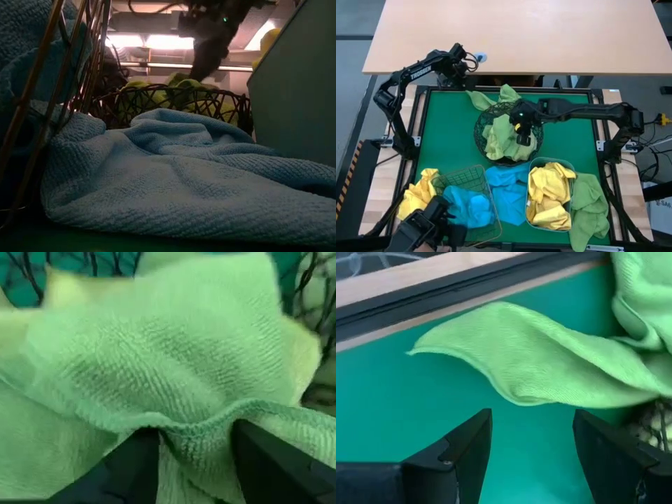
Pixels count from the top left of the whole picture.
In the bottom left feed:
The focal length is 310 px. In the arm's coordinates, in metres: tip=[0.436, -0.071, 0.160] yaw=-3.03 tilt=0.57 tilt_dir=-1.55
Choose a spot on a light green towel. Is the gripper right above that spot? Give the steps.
Light green towel: pixel (145, 380)
Spot straight below the gripper: (194, 440)
Error right in the picture ≈ -0.017 m
Error up in the picture ≈ 0.019 m
Picture right, in the arm's axes = (cos(yaw), sin(yaw)) = (cos(-3.03), sin(-3.03)) = (-0.994, -0.111)
Picture up, in the arm's axes = (-sin(yaw), cos(yaw)) = (0.111, -0.994)
Move = error right × picture right + error up × picture up = -0.017 × (-0.994, -0.111) + 0.019 × (0.111, -0.994) = (0.019, -0.017) m
Target = tip + move = (0.436, -0.071) + (0.019, -0.017) = (0.455, -0.088) m
Distance to move = √(0.019² + (-0.017)²) = 0.025 m
Lined up (within 0.02 m)? 0.025 ≥ 0.02, so no
